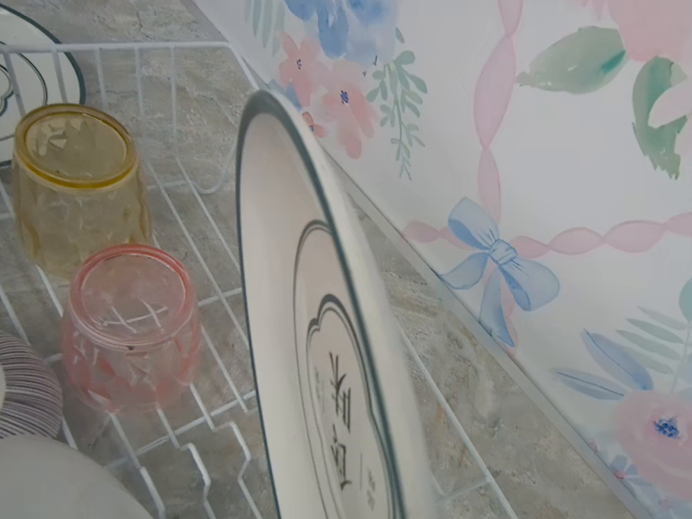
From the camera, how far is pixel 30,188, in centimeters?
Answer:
33 centimeters
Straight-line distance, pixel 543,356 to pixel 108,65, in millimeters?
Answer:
536 millimeters
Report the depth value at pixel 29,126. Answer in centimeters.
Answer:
34 centimeters
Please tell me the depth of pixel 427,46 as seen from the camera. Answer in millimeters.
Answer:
452 millimeters
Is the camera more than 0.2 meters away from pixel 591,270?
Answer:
Yes
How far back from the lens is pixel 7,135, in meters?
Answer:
0.45 meters
